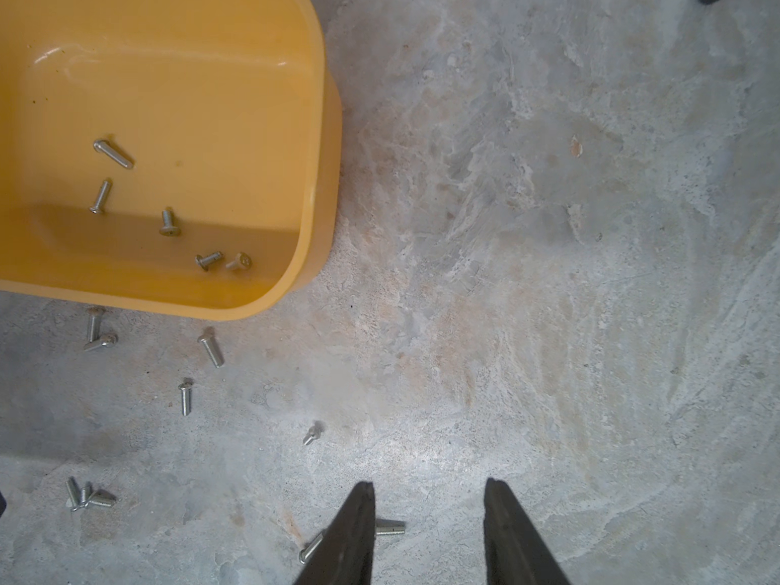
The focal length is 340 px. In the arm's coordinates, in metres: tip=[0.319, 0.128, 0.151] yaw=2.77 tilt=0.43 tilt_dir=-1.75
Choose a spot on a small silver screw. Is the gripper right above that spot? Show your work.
Small silver screw: at (207, 338)
Going straight down, the gripper lands at: (448, 372)
Gap right in the image ~ -0.173 m
Gap up in the image ~ 0.019 m
Image right, in the arm's axes = (cos(yaw), sin(yaw)) = (cos(2.77), sin(2.77)) = (-0.932, 0.363)
Image up, in the arm's axes = (-sin(yaw), cos(yaw)) = (-0.363, -0.932)
Move = gap right * image right + gap up * image up = -0.173 * (-0.932, 0.363) + 0.019 * (-0.363, -0.932) = (0.154, -0.081) m
New position = tip + move = (0.319, 0.128) + (0.154, -0.081) = (0.473, 0.047) m
Length of the move = sqrt(0.154**2 + (-0.081)**2) = 0.174 m
Lined up (within 0.02 m)? 0.174 >= 0.02, so no
